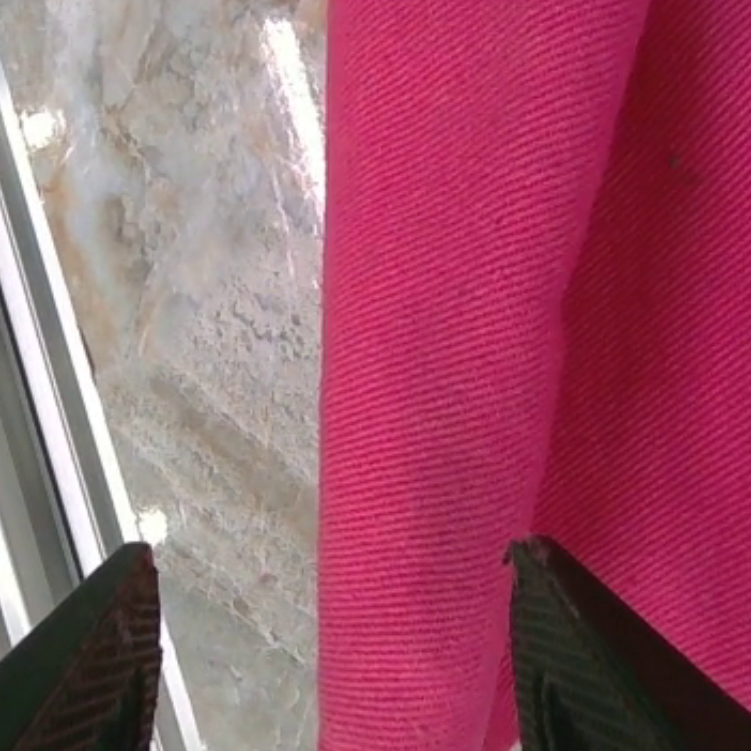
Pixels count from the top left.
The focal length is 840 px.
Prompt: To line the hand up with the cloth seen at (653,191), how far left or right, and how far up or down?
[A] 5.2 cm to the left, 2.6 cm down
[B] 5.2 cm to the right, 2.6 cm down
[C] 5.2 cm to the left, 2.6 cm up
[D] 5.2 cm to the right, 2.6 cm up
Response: D

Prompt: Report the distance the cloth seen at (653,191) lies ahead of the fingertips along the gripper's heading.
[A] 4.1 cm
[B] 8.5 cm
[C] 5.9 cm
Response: C

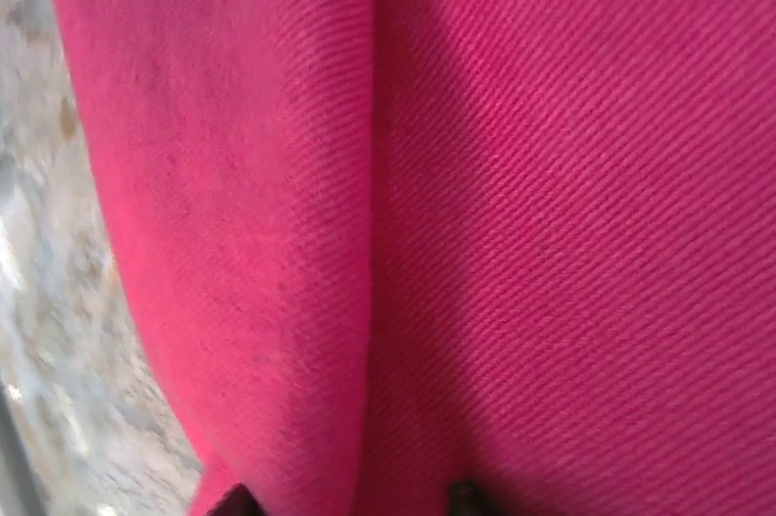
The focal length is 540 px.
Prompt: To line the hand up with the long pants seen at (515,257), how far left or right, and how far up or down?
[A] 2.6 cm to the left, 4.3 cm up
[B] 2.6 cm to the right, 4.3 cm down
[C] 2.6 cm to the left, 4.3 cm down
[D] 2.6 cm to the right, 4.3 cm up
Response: D

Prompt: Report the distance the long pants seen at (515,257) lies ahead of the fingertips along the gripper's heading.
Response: 1.3 cm

